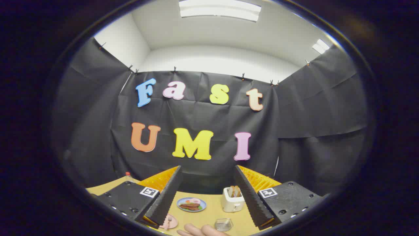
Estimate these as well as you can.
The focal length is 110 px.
how far away is pixel 259,89 from the camera in this shot
I need it in inches.
=> 42.8 inches
Work out how far pixel 259,102 is from the camera's viewpoint. I need it in inches.
=> 41.1 inches
Estimate how far from the lens pixel 301,115 is. I need it in inches.
=> 24.7 inches
